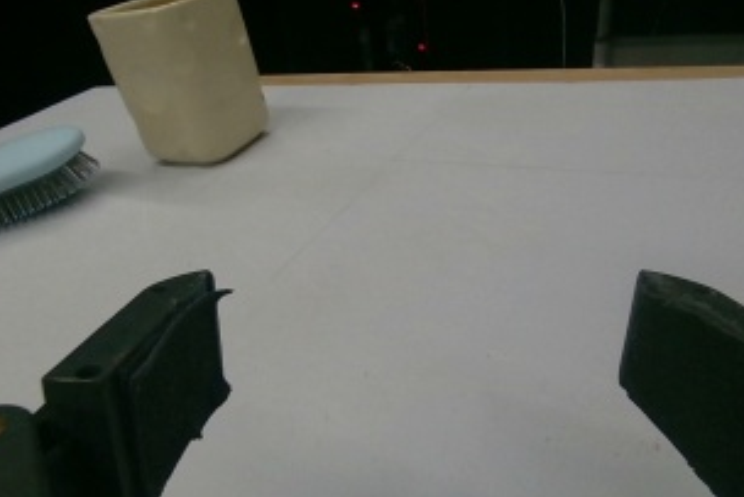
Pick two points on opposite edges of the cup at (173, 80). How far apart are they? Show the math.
Real size ≈ 9.7 cm
Endpoints: (122, 98), (252, 54)
Size in pixels = √((252 − 122)² + (98 − 54)²) = 137 px
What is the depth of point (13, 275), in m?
0.308
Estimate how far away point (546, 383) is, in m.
0.182
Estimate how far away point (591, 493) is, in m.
0.149
